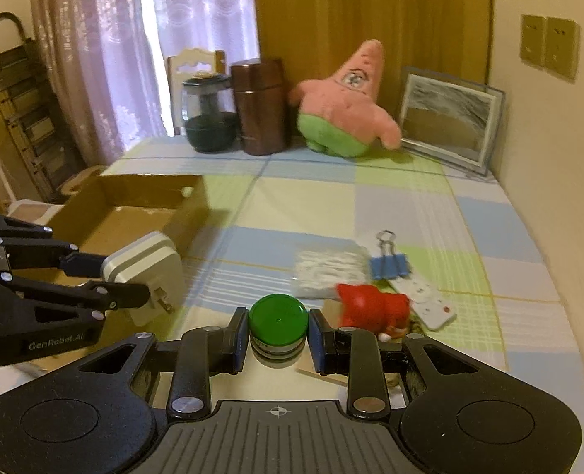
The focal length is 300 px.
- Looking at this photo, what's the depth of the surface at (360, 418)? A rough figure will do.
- 55 mm
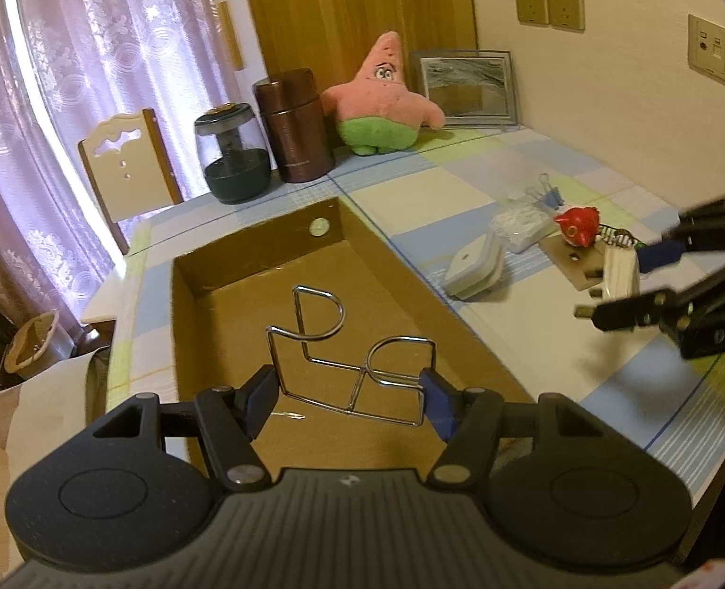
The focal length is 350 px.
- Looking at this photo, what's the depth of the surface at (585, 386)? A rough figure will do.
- 255 mm
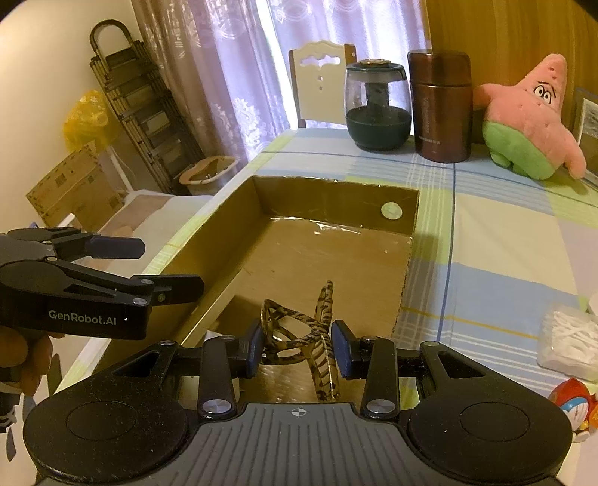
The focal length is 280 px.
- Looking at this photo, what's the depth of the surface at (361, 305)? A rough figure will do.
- 261 mm
